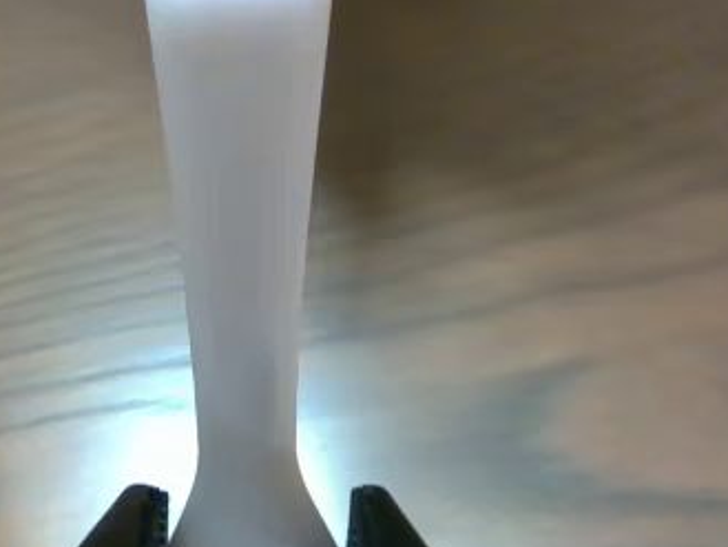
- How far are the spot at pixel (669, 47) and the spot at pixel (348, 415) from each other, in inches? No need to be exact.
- 4 inches
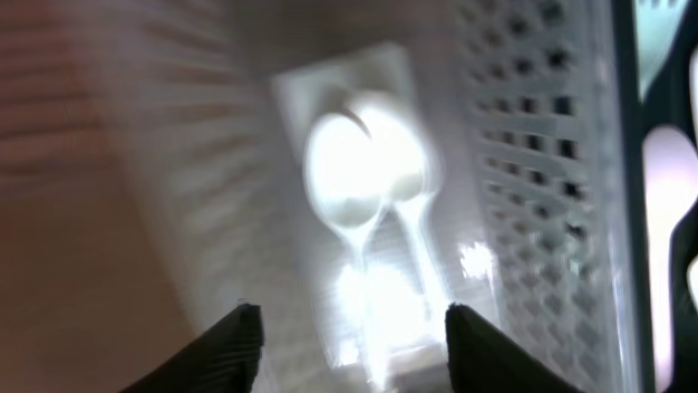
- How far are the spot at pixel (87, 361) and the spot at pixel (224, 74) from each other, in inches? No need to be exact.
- 8 inches
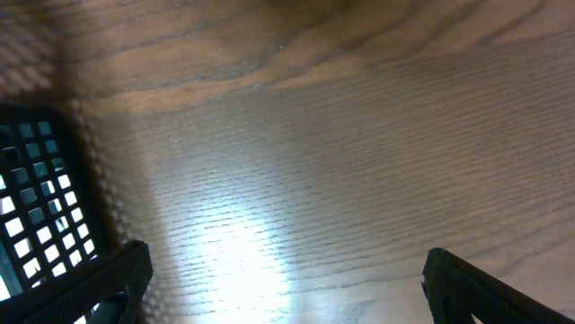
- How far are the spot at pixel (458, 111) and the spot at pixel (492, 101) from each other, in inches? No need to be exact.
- 1 inch
